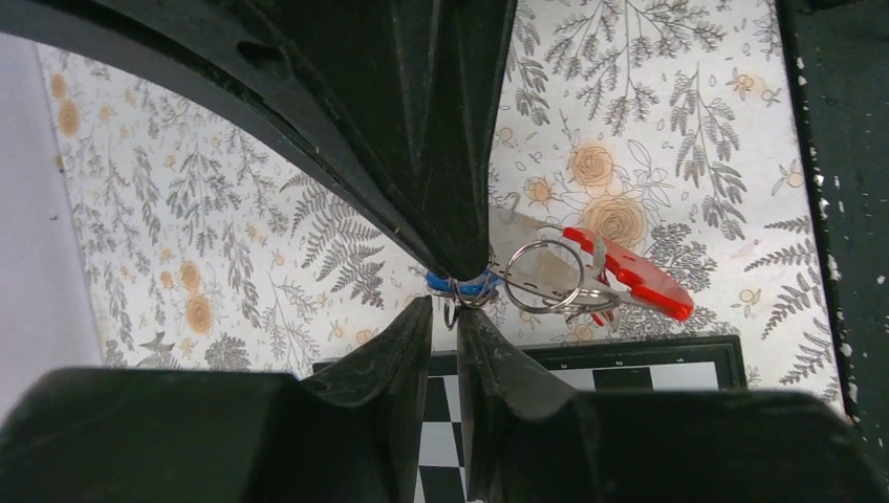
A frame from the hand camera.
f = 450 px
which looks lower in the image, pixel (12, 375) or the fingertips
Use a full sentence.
In the image, pixel (12, 375) appears lower than the fingertips.
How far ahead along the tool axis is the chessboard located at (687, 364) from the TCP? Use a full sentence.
The chessboard lies ahead of the gripper tips, along the gripper axis, by 4.4 centimetres.
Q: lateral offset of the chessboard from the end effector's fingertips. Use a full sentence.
The side-to-side move that centers the gripper on the chessboard is 14.9 centimetres to the right.
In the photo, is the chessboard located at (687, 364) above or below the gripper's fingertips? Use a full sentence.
In the photo, the chessboard located at (687, 364) is below the gripper's fingertips.
